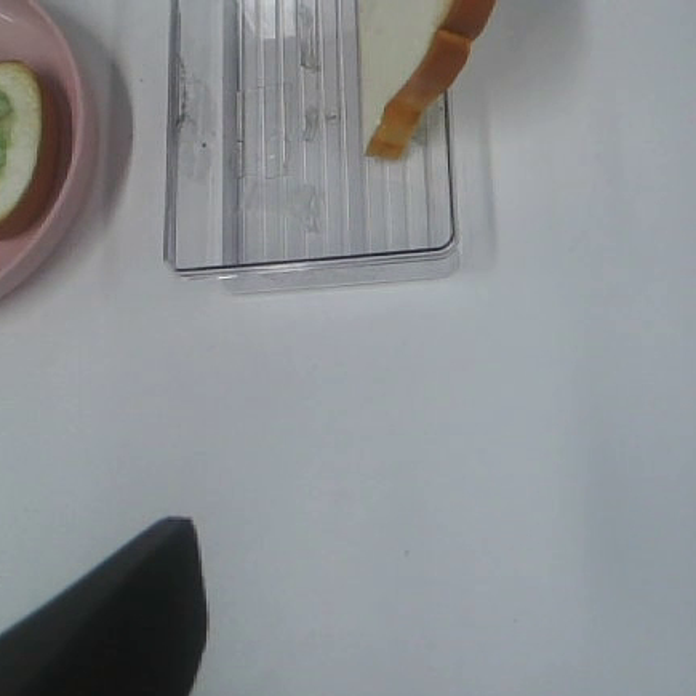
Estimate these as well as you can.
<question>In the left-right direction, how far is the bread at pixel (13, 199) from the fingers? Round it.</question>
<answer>21 centimeters to the left</answer>
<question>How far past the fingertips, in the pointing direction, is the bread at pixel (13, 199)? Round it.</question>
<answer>about 31 centimeters</answer>
